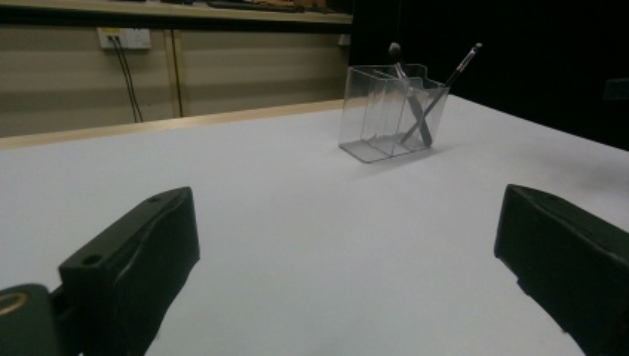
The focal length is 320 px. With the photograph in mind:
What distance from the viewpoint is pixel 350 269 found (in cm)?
23.5

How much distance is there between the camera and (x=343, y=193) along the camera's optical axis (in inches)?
12.71

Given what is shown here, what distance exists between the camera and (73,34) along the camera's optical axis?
1.121 m

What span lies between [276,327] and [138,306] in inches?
5.47

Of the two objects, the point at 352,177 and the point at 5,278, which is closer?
the point at 5,278

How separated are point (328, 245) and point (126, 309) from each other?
0.201 meters

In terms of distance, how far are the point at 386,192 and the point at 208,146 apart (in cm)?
21.5

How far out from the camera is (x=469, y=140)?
1.587ft

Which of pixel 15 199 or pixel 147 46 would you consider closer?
pixel 15 199

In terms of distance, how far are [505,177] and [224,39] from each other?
54.46 inches

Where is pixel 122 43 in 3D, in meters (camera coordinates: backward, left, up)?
(-1.213, 0.732, 0.512)

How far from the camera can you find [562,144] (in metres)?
0.505

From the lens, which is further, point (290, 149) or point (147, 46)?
point (147, 46)

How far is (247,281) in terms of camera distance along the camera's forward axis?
0.216 meters

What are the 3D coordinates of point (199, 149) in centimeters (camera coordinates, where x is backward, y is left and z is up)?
(-37.8, 13.6, 3.4)

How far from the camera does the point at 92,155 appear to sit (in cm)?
34.0

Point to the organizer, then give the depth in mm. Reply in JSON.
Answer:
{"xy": [379, 111], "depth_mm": 356}

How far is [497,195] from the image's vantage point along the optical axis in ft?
1.150
